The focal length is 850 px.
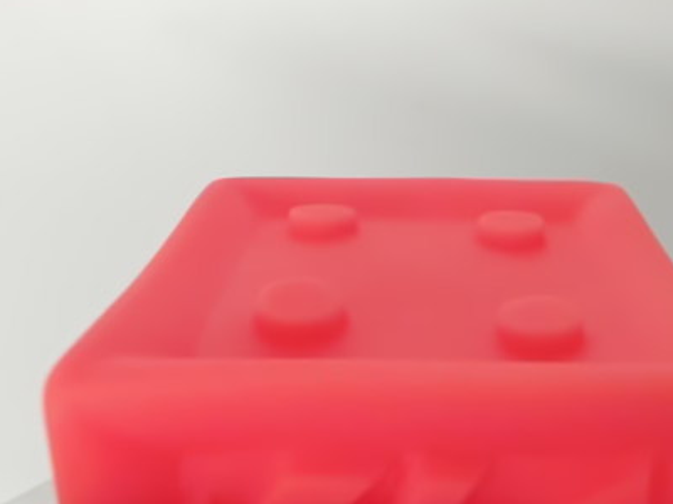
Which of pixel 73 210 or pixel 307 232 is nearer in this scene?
pixel 307 232

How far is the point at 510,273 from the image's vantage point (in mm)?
86

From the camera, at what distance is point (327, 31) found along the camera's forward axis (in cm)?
24.0

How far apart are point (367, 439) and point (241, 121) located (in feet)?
0.634

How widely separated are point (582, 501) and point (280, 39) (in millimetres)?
194

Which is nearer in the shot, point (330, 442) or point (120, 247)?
point (330, 442)

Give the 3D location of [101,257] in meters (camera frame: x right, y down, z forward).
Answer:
(-0.071, 0.001, 0.271)

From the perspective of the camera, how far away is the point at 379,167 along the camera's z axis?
0.826 ft

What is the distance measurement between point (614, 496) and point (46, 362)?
24.4 cm

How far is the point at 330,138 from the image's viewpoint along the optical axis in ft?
0.821

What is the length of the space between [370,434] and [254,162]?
19.4 centimetres

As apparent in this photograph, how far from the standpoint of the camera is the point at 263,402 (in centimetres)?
6.8

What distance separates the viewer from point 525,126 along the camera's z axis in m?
0.243

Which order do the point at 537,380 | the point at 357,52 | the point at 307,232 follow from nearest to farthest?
1. the point at 537,380
2. the point at 307,232
3. the point at 357,52

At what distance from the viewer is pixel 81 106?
255 millimetres

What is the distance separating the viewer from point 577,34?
23.2 centimetres

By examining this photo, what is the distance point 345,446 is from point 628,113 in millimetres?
197

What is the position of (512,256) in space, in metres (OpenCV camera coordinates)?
(0.019, 0.001, 0.090)

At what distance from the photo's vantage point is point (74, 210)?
26.6cm

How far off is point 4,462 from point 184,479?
0.254 m

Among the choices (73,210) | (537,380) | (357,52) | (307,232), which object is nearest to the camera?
(537,380)

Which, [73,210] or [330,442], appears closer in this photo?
[330,442]

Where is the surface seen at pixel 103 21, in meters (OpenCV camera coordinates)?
(-0.065, -0.065, 0.246)
